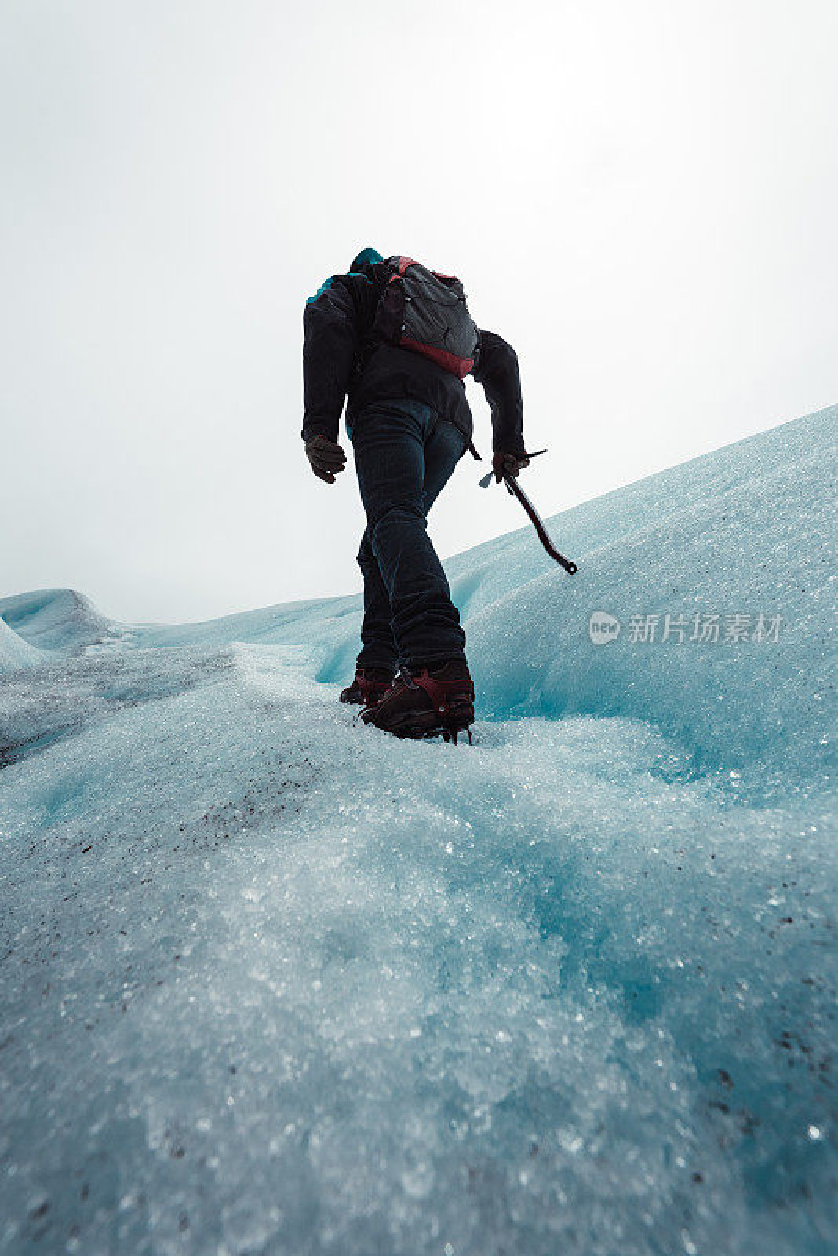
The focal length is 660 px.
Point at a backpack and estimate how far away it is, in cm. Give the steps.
Location: (427, 316)
Endpoints: (388, 262), (471, 368)
Apparent size = sqrt((471 - 388)^2 + (368 - 262)^2) = 135 px
Real size: about 39.0 cm
Depth = focal length * real size / apparent size = 660 * 39.0 / 135 = 190.7 cm
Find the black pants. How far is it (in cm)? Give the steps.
Location: (402, 536)
Endpoints: (399, 401), (408, 664)
Apparent size = sqrt((408 - 399)^2 + (664 - 401)^2) = 263 px
Real size: about 73.2 cm
Depth = focal length * real size / apparent size = 660 * 73.2 / 263 = 183.7 cm
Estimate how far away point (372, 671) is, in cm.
221.4
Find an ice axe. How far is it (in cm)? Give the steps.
Location: (529, 511)
Endpoints: (473, 441), (573, 575)
Apparent size = sqrt((573 - 473)^2 + (575 - 441)^2) = 167 px
Real size: about 57.8 cm
Depth = focal length * real size / apparent size = 660 * 57.8 / 167 = 228.4 cm
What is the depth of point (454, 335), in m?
1.96
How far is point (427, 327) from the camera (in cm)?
190.9
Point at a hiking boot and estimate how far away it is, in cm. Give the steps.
Location: (427, 702)
Endpoints: (364, 721), (473, 686)
Apparent size = sqrt((473 - 364)^2 + (721 - 686)^2) = 114 px
Real size: about 27.7 cm
Depth = focal length * real size / apparent size = 660 * 27.7 / 114 = 160.4 cm
